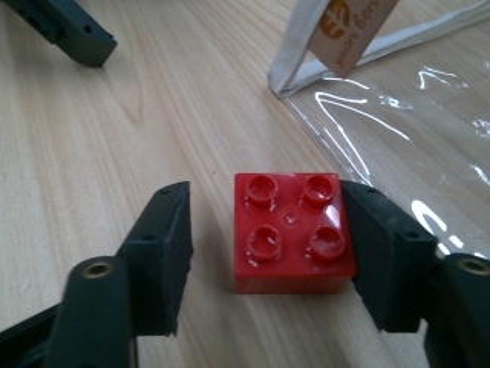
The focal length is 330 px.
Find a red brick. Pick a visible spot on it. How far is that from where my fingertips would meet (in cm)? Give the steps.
Where the fingertips would meet: at (261, 209), depth ≈ 11.2 cm
Red brick: at (293, 230), depth ≈ 8.3 cm
Forward = object depth - fingertip depth = 8.3 - 11.2 = -2.9 cm
Right of the fingertips ≈ 0.6 cm
Down from the fingertips ≈ 0.3 cm
Straight-line distance = √(forward² + right² + down²) = √((-2.9)² + 0.6² + 0.3²) = 3.0 cm
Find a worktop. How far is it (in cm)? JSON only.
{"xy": [9, 146], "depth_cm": 12.9}
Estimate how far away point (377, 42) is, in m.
0.15
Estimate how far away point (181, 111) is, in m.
0.14
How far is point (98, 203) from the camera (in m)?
0.12
